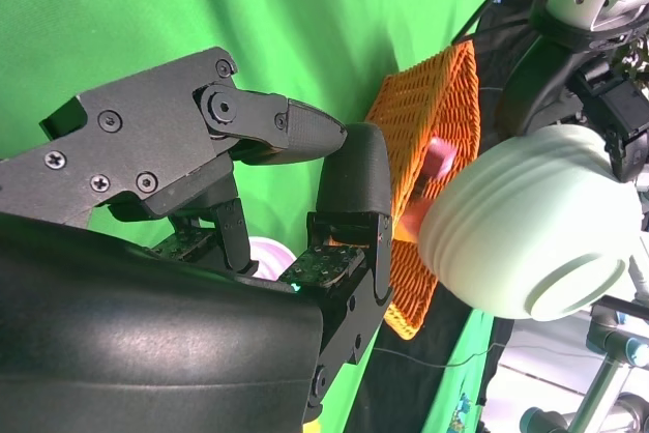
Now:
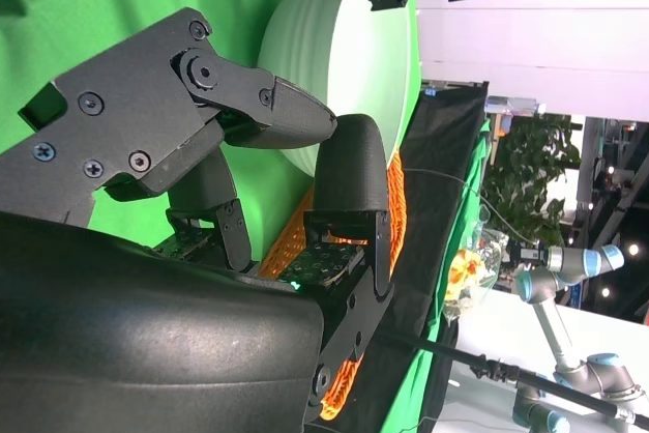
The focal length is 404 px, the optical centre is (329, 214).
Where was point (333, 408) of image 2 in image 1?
[412, 328]
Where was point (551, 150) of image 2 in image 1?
[633, 61]
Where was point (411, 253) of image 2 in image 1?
hidden
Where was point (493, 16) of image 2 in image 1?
out of view
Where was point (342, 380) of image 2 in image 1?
[418, 302]
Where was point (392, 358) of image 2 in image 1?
hidden
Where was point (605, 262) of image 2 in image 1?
out of view
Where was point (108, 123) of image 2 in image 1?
moved
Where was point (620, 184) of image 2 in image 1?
out of view
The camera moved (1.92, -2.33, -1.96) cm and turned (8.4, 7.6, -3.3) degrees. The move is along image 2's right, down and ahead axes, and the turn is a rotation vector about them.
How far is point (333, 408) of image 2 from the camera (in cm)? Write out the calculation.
In image 1: (412, 328)
Lens distortion: small
Corrected for the turn = (412, 328) rotated by (-8.4, -7.6, 3.3) degrees = (352, 396)
Parallax in x = 352 - 333 = 19 px
Pixels from centre = 352 - 329 = 23 px
Depth = (focal length * move right - pixels from centre * move ahead) / parallax = (404 * 1.92 - 23 * (-1.96)) / 19 = (775.68 - (-45.08)) / 19 = 820.76 / 19 = 43.2 cm
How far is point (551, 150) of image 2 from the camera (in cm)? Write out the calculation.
In image 1: (633, 61)
Lens distortion: small
Corrected for the turn = (633, 61) rotated by (-8.4, -7.6, 3.3) degrees = (552, 149)
Parallax in x = 552 - 551 = 1 px, too small to triangulate
Estimated depth: about 407.5 cm
